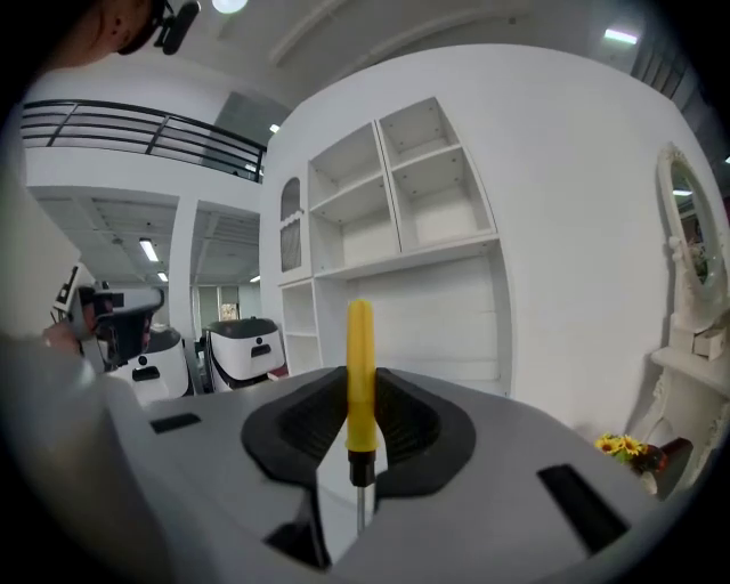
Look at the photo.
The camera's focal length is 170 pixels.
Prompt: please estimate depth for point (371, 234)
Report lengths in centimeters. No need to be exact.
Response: 86 centimeters

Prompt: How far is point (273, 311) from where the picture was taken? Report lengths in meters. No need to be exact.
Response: 1.59 meters

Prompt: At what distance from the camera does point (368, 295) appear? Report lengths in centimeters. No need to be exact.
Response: 92 centimeters

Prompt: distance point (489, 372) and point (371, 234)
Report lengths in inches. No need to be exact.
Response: 33 inches

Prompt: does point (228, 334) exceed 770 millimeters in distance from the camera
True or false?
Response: true

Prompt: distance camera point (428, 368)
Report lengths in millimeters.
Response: 715 millimeters

